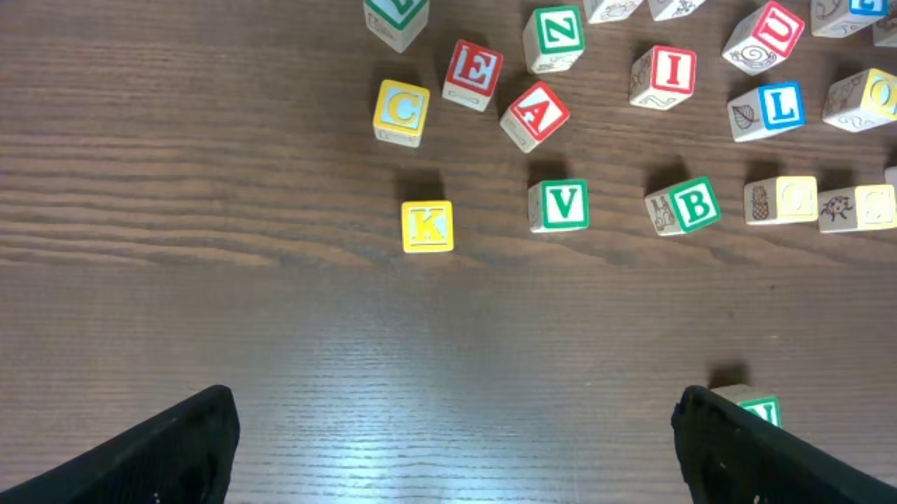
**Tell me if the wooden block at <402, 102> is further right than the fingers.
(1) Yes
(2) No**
2

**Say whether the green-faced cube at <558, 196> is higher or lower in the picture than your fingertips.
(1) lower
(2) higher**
2

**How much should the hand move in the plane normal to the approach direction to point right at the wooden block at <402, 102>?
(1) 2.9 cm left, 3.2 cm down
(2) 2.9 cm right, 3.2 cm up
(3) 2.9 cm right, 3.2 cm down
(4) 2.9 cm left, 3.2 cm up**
4

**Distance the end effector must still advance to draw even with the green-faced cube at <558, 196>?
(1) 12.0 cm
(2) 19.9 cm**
2

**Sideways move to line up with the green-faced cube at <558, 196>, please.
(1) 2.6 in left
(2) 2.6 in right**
2

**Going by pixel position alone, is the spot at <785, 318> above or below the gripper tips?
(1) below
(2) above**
2

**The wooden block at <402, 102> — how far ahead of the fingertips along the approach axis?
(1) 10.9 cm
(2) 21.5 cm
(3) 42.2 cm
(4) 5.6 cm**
2

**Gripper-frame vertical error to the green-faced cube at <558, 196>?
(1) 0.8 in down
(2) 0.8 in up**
1

